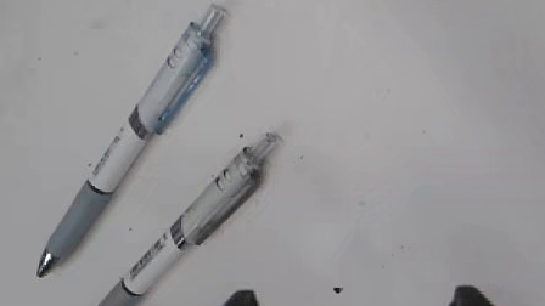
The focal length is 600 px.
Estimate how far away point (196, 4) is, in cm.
25.0
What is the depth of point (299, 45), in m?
0.24
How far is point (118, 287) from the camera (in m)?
0.27
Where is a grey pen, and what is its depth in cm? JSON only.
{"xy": [189, 61], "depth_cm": 25.0}
